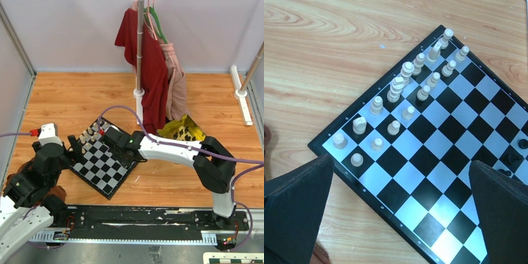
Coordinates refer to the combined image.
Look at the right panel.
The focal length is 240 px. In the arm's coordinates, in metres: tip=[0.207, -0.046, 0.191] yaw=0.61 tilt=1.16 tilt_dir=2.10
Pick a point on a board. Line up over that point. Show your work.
Board: pixel (439, 143)
Where the gripper would land: (378, 183)
Gap right in the image ≈ 0.084 m
Gap up in the image ≈ 0.057 m
Image right, in the arm's axes = (cos(yaw), sin(yaw)) = (cos(0.61), sin(0.61)) = (0.820, 0.573)
Image up, in the arm's axes = (-sin(yaw), cos(yaw)) = (-0.573, 0.820)
Move = gap right × image right + gap up × image up = 0.084 × (0.820, 0.573) + 0.057 × (-0.573, 0.820) = (0.036, 0.095) m
New position = tip + move = (0.207, -0.046) + (0.036, 0.095) = (0.243, 0.049) m
Length of the move = √(0.036² + 0.095²) = 0.102 m
Lined up before the move (within 0.02 m)? 0.102 ≥ 0.02, so no
